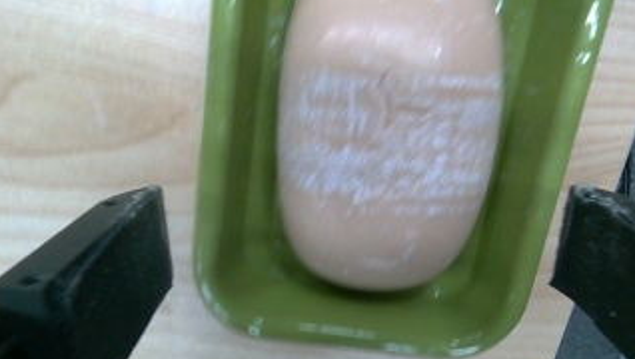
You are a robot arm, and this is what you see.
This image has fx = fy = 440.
Say which is more distant from the camera: the soap bar at (x=392, y=110) or the spot at pixel (x=192, y=10). Tell me briefly.
The spot at pixel (x=192, y=10) sits farther back.
What's the z-distance of the green dish at (x=236, y=200) from the camera in cm? Tell me briefly.
It's roughly 12.0 centimetres from the lens.
From this vantage point, how far off is the spot at pixel (x=202, y=242) in cm? Tell me briefly.
About 11.2 centimetres.
